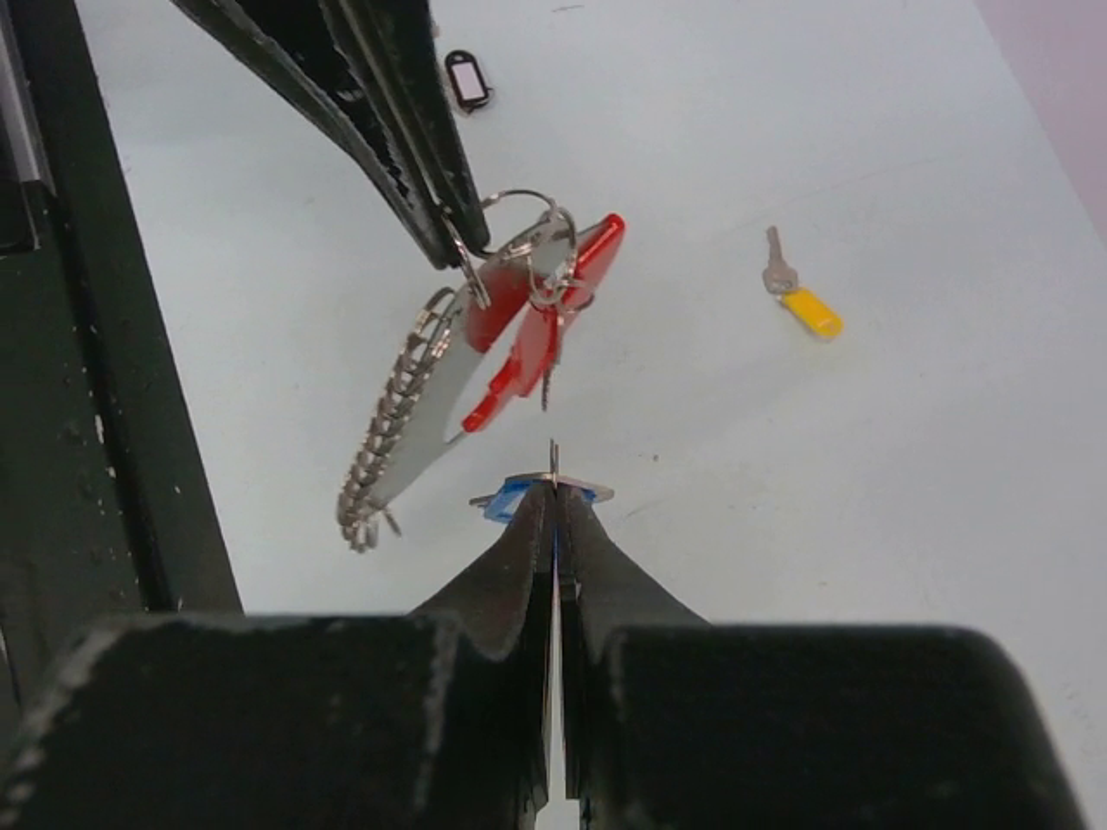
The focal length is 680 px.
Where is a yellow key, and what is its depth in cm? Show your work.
Pixel: (813, 312)
Opposite edges: (789, 291), (837, 334)
Span in pixels = √((837 − 789)² + (334 − 291)²) = 64 px
True span ≈ 4.3 cm
Depth = focal length × true span ÷ span in pixels = 680 × 4.3 ÷ 64 = 45.7 cm
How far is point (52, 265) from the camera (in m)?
0.363
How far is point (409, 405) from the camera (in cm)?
17.4
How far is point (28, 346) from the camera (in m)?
0.351
